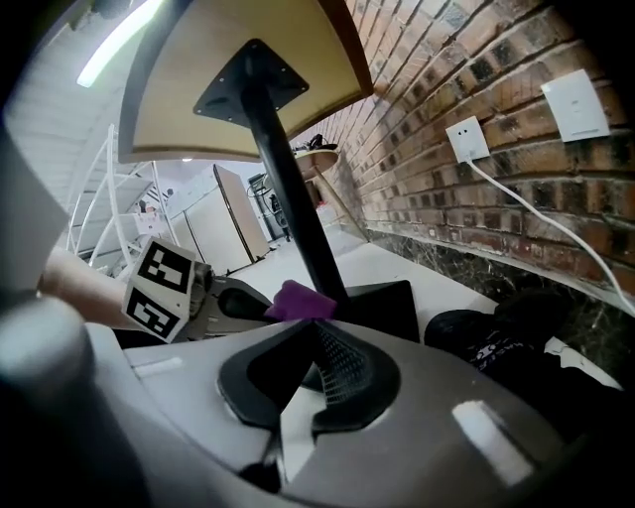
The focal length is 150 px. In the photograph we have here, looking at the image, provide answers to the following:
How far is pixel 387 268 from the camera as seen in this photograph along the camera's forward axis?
671 mm

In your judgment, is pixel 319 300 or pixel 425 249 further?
pixel 425 249

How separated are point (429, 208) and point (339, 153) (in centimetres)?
84.2

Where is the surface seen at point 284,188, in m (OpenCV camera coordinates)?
(-0.070, -0.132, 0.306)

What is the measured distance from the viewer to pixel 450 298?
34.0 centimetres

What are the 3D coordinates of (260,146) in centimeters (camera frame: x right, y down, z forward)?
(-12.9, -23.4, 29.0)

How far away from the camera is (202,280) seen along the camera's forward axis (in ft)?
0.51

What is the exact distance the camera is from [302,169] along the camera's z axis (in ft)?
3.30

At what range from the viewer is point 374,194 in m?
0.79

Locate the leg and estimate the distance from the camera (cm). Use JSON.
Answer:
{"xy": [295, 199], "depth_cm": 31.2}

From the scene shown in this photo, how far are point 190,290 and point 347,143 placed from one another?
1024 millimetres

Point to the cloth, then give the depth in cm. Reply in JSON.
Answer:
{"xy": [298, 300], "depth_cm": 20.1}

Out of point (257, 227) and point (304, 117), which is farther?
point (257, 227)

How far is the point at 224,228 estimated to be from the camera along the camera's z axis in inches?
86.68

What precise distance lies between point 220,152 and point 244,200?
2.58m

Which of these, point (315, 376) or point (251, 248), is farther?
point (251, 248)

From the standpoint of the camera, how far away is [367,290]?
0.48 metres

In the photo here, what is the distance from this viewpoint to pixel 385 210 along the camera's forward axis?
75.1 centimetres

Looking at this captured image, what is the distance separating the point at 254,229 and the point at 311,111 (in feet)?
8.59
